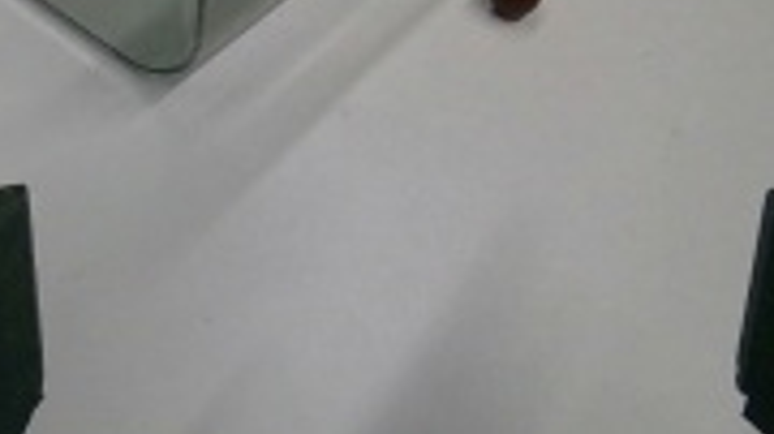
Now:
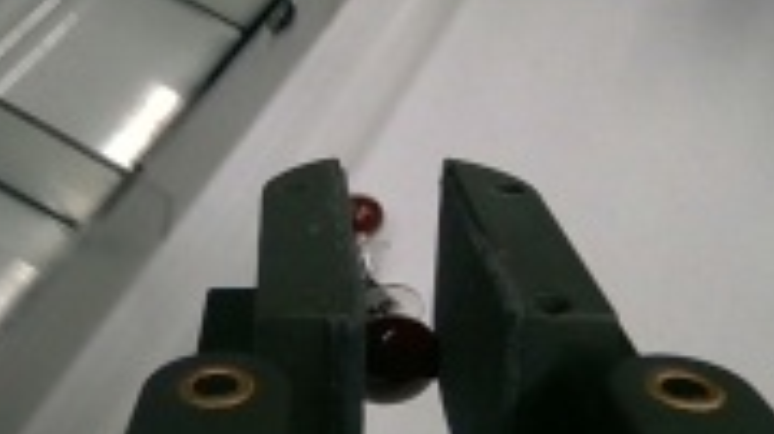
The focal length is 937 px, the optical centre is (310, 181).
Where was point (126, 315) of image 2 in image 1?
out of view
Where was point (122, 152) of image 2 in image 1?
out of view
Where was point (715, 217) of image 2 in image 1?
out of view
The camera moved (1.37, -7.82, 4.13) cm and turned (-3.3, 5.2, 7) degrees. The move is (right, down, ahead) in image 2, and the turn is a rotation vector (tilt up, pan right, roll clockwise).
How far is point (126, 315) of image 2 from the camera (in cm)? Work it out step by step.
Same point in image 1: out of view, so can't triangulate
Depth by eye ≈ 15.9 cm
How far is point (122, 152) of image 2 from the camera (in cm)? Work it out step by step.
Same point in image 1: out of view, so can't triangulate
Depth by eye ≈ 17.6 cm
